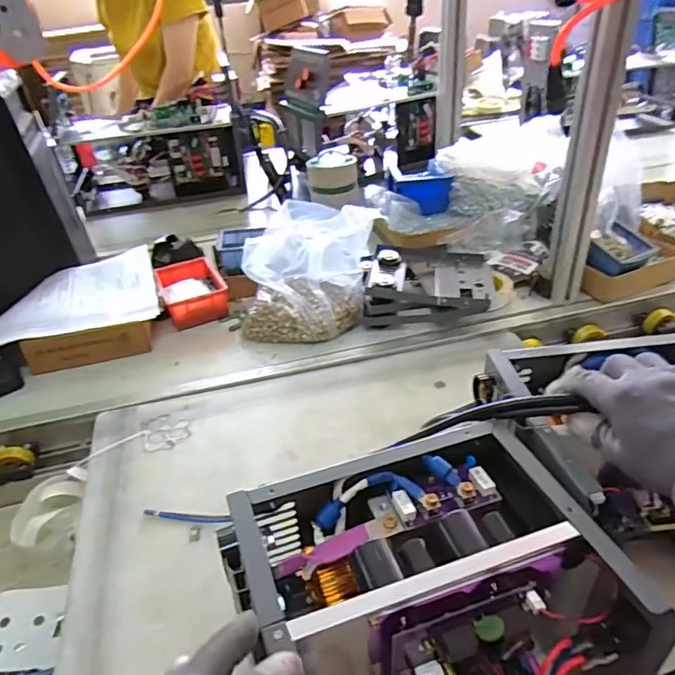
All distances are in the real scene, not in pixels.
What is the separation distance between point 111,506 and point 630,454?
1.637 ft

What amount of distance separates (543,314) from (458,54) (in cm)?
55.6

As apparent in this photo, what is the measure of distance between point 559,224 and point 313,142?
69.8 cm

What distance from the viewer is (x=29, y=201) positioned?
837mm

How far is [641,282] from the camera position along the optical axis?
855mm

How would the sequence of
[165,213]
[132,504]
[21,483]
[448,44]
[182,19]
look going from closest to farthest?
[132,504]
[21,483]
[448,44]
[165,213]
[182,19]

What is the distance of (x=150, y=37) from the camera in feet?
4.86

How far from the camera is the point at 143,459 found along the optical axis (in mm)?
618

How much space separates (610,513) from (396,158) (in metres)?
1.14

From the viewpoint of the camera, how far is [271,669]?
255 mm

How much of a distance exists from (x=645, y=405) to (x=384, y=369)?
1.304 ft

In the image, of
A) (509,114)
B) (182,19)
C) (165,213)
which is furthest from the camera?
(509,114)

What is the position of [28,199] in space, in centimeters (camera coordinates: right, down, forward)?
(-48.7, -21.7, 83.4)

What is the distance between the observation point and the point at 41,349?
0.74m

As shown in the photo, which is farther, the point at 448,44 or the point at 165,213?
the point at 165,213

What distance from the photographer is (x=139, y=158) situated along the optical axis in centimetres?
137.5

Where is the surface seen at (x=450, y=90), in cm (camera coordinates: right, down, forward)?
(22.4, -49.3, 105.6)

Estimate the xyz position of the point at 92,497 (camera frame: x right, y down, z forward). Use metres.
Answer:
(-0.268, 0.176, 0.580)

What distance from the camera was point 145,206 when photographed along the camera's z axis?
133.0cm

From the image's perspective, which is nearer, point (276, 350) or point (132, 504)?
point (132, 504)

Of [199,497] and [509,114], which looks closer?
[199,497]

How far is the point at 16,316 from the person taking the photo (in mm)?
826

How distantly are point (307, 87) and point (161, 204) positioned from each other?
0.46 meters
